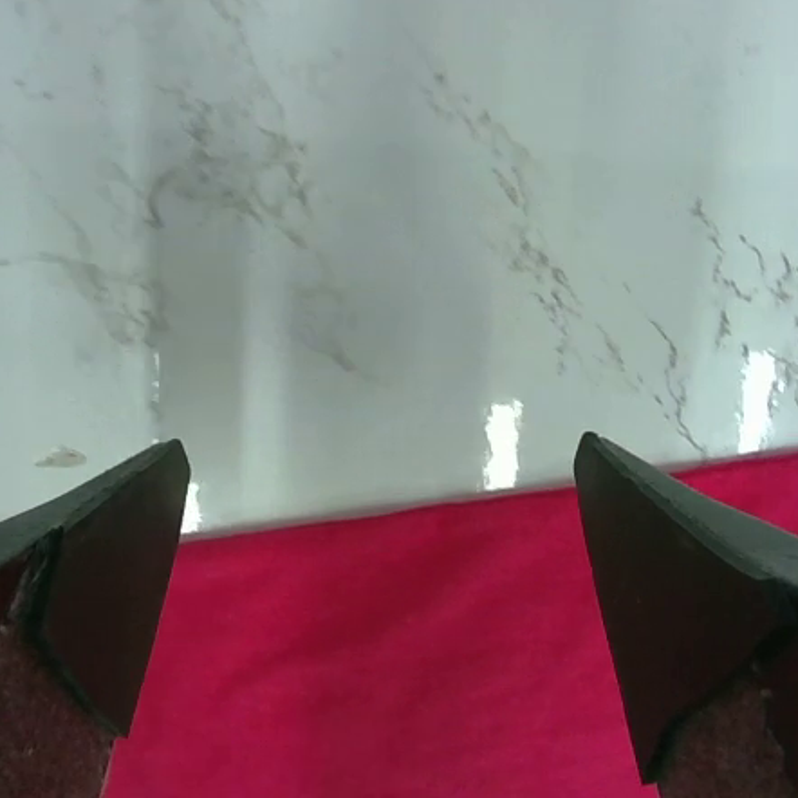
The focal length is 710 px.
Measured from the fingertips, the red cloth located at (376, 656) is 79 mm away.
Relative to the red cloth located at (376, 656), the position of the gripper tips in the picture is higher.
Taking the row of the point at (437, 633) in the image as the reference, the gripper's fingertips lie above it.
